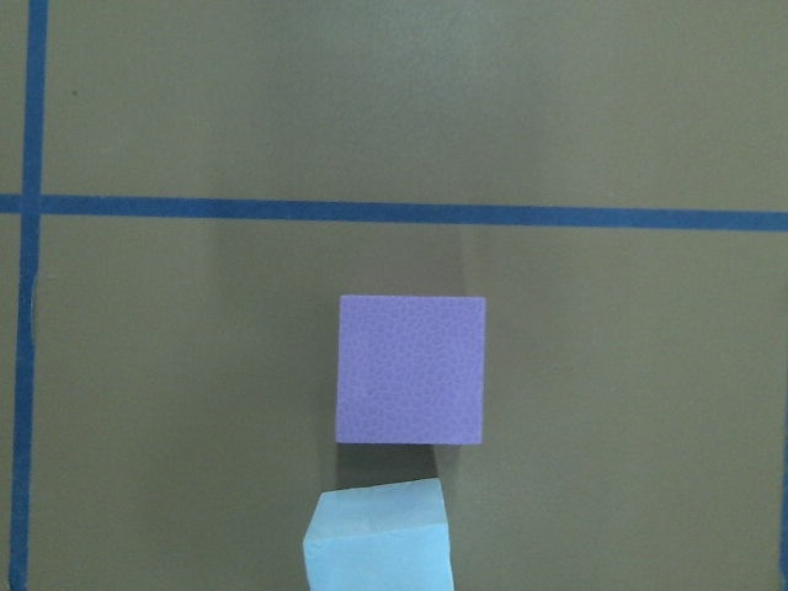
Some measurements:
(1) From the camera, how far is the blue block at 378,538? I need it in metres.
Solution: 0.230
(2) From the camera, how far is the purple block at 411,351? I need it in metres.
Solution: 0.235
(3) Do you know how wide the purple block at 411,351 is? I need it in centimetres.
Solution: 6.0
